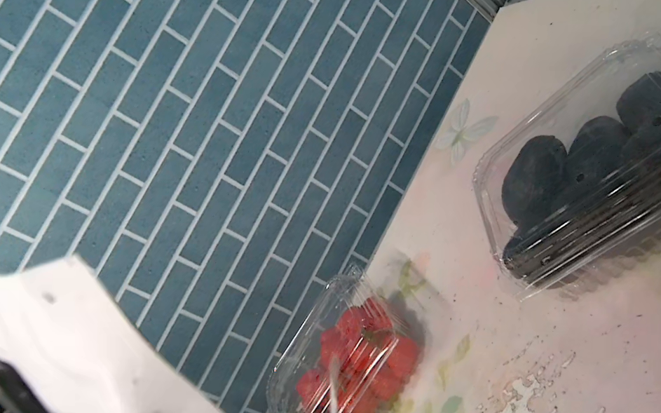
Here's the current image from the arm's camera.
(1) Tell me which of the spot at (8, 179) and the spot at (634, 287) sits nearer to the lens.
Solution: The spot at (634, 287).
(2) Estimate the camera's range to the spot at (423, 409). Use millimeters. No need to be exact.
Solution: That's 523 millimeters.
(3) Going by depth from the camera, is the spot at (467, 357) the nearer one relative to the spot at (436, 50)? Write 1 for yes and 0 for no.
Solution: 1
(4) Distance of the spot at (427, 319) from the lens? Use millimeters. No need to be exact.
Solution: Estimated at 577 millimeters.
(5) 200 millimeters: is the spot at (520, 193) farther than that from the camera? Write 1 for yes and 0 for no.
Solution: 1
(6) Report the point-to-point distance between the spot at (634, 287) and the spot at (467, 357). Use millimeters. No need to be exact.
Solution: It comes to 175 millimeters.
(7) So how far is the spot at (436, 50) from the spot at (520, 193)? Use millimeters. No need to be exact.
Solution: 408 millimeters or so.
